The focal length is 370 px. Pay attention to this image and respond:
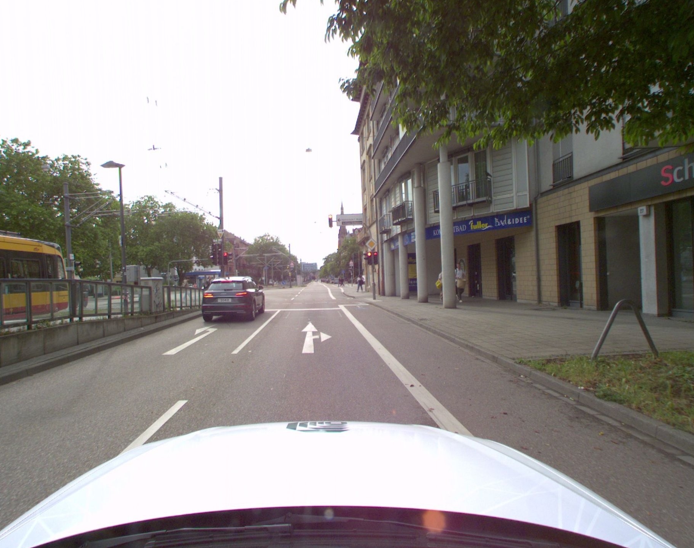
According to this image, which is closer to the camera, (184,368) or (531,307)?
(184,368)

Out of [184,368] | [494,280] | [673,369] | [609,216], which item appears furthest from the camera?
[494,280]

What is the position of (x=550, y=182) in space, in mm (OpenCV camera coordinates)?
(7607, -3417, 15016)

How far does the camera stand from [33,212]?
3362 centimetres

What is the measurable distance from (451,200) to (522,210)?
348 centimetres

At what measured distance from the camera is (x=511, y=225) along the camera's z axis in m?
16.2

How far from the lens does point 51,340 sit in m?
6.72

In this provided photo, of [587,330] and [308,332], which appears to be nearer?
[587,330]

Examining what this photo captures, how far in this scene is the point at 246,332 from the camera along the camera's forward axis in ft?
34.0

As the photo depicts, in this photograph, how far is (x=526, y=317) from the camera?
11.5 metres

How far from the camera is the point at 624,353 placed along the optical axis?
6582 mm

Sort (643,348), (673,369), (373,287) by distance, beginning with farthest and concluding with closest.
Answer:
(373,287), (643,348), (673,369)

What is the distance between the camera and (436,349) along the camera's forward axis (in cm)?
785

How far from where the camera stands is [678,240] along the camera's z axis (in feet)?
35.5

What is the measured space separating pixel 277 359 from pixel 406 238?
1608 centimetres

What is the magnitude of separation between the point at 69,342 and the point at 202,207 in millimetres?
17455

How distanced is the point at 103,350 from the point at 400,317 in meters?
9.48

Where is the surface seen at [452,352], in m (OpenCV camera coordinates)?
(2.03, 1.54, 7.53)

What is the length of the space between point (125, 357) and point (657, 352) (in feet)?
30.5

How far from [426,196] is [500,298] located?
619 cm

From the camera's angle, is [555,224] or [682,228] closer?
[682,228]

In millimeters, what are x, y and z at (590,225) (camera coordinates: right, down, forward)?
(7760, -1528, 12856)

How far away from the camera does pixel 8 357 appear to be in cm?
572
